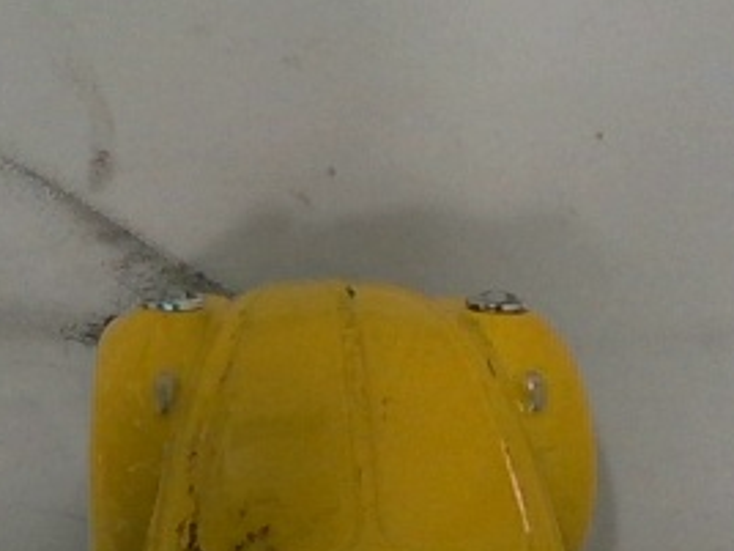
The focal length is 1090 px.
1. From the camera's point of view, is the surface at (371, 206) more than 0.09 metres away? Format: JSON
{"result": true}
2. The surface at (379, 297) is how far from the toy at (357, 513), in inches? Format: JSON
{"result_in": 0.8}
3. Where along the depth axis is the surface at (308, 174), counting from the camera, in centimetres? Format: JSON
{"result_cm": 12.9}
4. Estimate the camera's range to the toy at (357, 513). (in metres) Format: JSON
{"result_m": 0.087}
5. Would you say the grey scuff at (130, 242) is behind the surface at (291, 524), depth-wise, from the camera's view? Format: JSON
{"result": true}
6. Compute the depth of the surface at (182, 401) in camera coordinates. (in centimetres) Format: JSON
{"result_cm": 9.2}
